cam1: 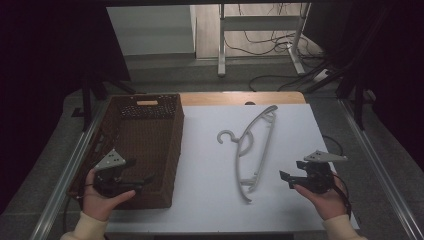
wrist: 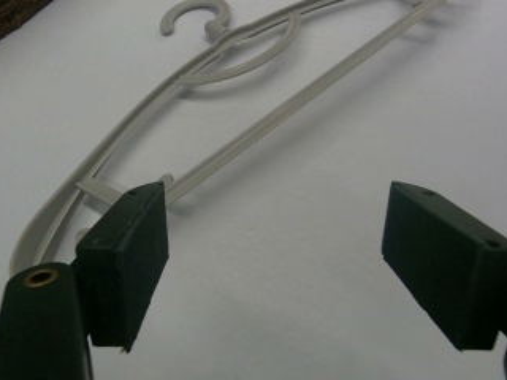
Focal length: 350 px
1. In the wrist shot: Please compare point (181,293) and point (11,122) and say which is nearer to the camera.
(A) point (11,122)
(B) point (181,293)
(B)
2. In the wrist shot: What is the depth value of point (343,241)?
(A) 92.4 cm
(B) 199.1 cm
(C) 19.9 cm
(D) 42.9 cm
(C)
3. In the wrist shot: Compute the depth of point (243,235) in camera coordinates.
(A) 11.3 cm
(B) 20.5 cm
(B)
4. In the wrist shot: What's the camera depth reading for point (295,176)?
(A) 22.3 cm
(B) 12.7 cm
(A)
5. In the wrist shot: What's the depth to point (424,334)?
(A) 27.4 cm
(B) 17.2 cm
(B)
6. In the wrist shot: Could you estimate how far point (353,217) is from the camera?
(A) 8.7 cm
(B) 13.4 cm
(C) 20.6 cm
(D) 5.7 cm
(C)
